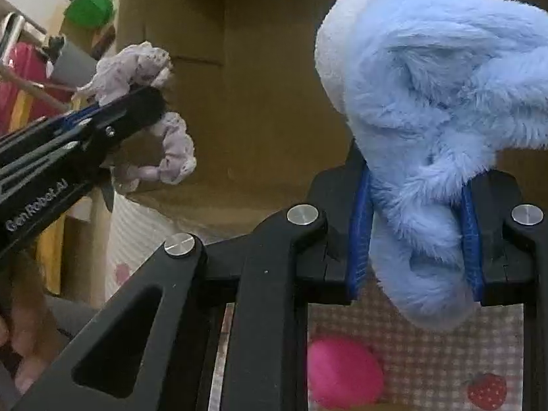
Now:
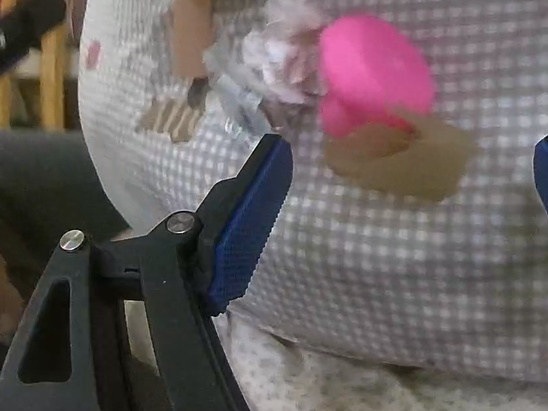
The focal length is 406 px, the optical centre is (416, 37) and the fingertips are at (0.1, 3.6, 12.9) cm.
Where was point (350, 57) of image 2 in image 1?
[326, 368]
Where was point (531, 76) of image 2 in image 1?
[447, 381]
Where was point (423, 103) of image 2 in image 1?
[374, 394]
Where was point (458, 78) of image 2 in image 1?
[400, 375]
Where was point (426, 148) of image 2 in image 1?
out of view
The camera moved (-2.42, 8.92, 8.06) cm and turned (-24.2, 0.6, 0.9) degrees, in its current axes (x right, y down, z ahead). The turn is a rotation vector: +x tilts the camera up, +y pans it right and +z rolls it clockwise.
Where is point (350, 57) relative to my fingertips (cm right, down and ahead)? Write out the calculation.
Same point in image 1: (326, 368)
Lens distortion: too large to triangulate
Depth by eye ≈ 13.0 cm
Right of the camera = (x - centre x) × depth / focal length = (350 - 416) × 13.0 / 406 = -2.1 cm
Down from the camera = (y - centre y) × depth / focal length = (57 - 37) × 13.0 / 406 = 0.6 cm
From the fingertips = (right, down, depth) - fingertips = (-2.1, 0.6, 13.0) - (0.1, 3.6, 12.9) = (-2.2, -3.0, 0.1) cm
Is that point where the fingertips would close? no
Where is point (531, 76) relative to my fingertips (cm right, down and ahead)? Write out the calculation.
Same point in image 1: (447, 381)
Lens distortion: too large to triangulate
Depth by eye ≈ 14.3 cm
Right of the camera ≈ 4.2 cm
Down from the camera ≈ 1.4 cm
From the fingertips = (right, down, depth) - fingertips = (4.2, 1.4, 14.3) - (0.1, 3.6, 12.9) = (4.1, -2.2, 1.4) cm
Is that point where the fingertips would close? no
